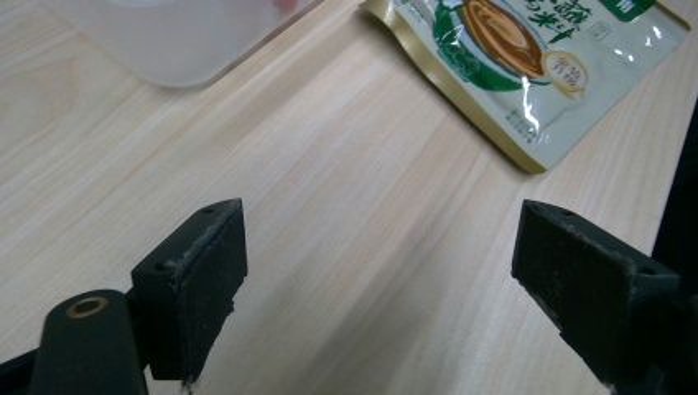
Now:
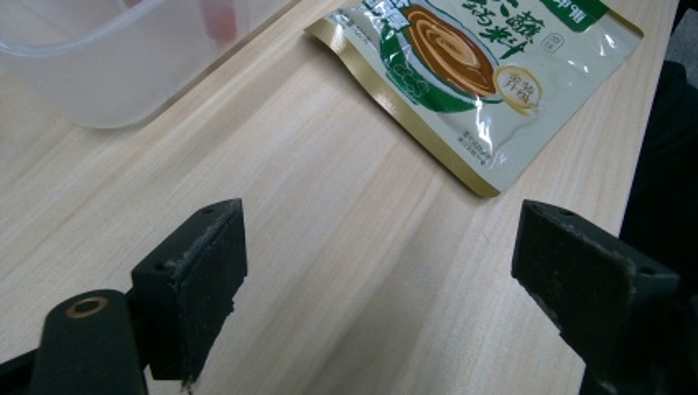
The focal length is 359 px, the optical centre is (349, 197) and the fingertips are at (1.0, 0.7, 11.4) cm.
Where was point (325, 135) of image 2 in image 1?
[377, 106]
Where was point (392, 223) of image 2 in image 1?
[442, 191]
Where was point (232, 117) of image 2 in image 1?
[289, 85]
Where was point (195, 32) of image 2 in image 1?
[261, 0]
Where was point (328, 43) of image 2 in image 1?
[381, 18]
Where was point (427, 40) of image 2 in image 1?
[479, 20]
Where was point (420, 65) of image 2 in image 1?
[472, 44]
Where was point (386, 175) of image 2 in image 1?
[435, 147]
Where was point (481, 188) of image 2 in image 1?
[528, 165]
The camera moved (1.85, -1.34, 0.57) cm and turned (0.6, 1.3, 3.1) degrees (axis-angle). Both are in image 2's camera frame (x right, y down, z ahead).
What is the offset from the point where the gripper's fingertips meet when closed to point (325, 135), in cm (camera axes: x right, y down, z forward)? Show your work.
Same point in image 1: (377, 106)
Lens distortion: small
Without the rotation = (377, 106) rotated by (-0.6, -1.3, -3.1) degrees = (364, 109)
Disparity in x = 364 - 325 = 39 px
Pixels from centre = 364 - 349 = 15 px
Depth = (focal length × move right - pixels from centre × move ahead) / disparity = (359 × 1.85 - 15 × 0.57) / 39 = (664.15 - 8.55) / 39 = 655.6 / 39 = 16.8 cm
Right of the camera = (x - centre x) × depth / focal length = (325 - 349) × 16.8 / 359 = -1.1 cm
Down from the camera = (y - centre y) × depth / focal length = (135 - 197) × 16.8 / 359 = -2.9 cm
From the fingertips = (right, down, depth) - fingertips = (-1.1, -2.9, 16.8) - (1.0, 0.7, 11.4) = (-2.1, -3.6, 5.4) cm
Is that point where the fingertips would close? no
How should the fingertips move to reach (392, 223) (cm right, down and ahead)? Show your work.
Same point in image 1: (442, 191)
Lens distortion: small
Without the rotation = (442, 191) rotated by (-0.6, -1.3, -3.1) degrees = (433, 190)
Disparity in x = 433 - 392 = 41 px
Pixels from centre = 433 - 349 = 84 px
Depth = (focal length × move right - pixels from centre × move ahead) / disparity = (359 × 1.85 - 84 × 0.57) / 41 = (664.15 - 47.88) / 41 = 616.27 / 41 = 15.0 cm
Right of the camera = (x - centre x) × depth / focal length = (392 - 349) × 15.0 / 359 = 1.8 cm
Down from the camera = (y - centre y) × depth / focal length = (223 - 197) × 15.0 / 359 = 1.1 cm
From the fingertips = (right, down, depth) - fingertips = (1.8, 1.1, 15.0) - (1.0, 0.7, 11.4) = (0.8, 0.4, 3.6) cm
Is that point where the fingertips would close? no
